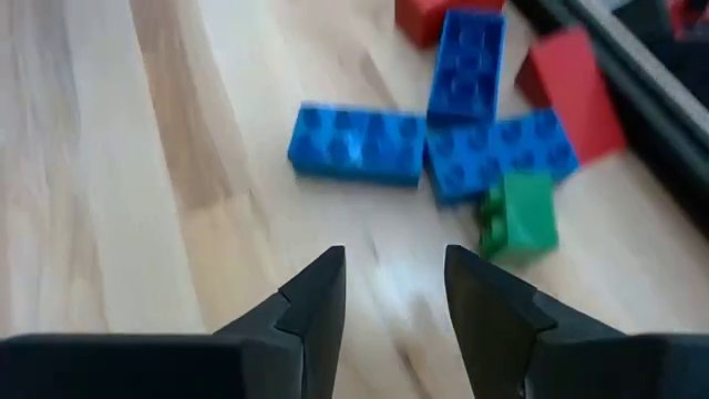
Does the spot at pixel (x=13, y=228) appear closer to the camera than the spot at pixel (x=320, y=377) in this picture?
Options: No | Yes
No
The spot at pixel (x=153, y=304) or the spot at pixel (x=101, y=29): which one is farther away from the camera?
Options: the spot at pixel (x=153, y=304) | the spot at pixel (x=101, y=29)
the spot at pixel (x=101, y=29)
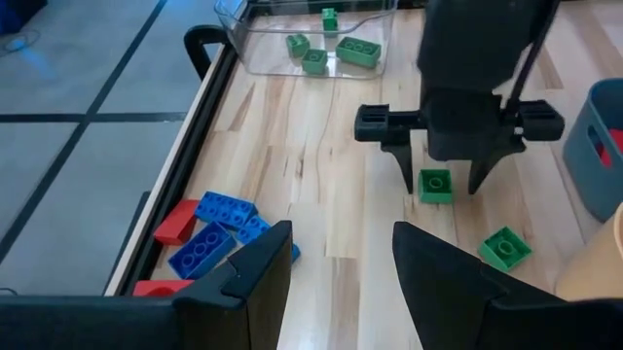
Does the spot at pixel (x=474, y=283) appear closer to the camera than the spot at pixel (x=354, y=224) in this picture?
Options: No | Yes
Yes
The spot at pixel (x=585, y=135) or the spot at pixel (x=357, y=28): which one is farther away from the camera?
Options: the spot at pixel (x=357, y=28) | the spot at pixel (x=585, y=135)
the spot at pixel (x=357, y=28)
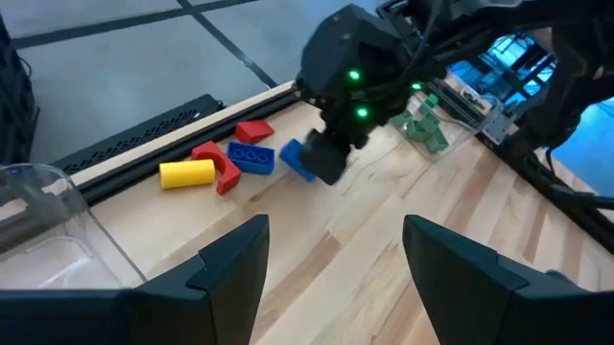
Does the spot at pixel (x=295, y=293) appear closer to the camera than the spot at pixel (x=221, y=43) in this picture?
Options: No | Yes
Yes
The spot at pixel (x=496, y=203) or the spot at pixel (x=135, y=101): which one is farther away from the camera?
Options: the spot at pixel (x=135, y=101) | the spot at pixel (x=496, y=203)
the spot at pixel (x=135, y=101)
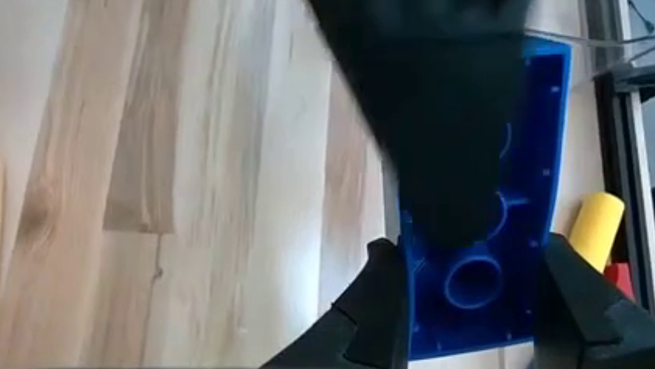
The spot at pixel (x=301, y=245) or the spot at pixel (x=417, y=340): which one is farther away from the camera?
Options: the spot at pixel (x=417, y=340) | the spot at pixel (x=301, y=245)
the spot at pixel (x=301, y=245)
